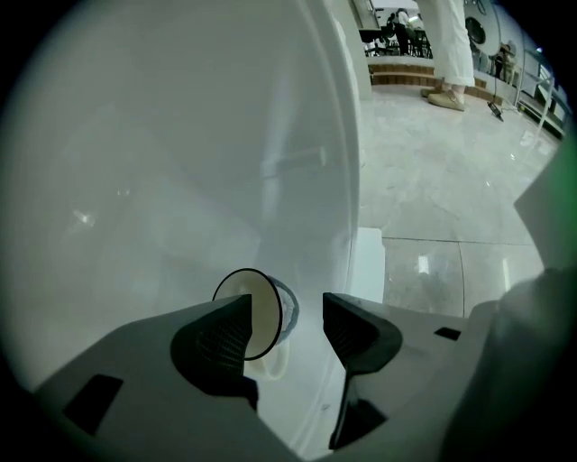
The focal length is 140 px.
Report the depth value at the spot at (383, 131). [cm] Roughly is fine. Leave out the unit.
41
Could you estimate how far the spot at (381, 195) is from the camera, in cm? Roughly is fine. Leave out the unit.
29
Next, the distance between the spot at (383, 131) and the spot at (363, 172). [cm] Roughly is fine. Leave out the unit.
30
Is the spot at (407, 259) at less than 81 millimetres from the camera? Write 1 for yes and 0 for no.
0
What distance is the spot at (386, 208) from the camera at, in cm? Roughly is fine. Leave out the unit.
27
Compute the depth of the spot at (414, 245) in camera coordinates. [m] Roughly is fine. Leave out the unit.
0.20
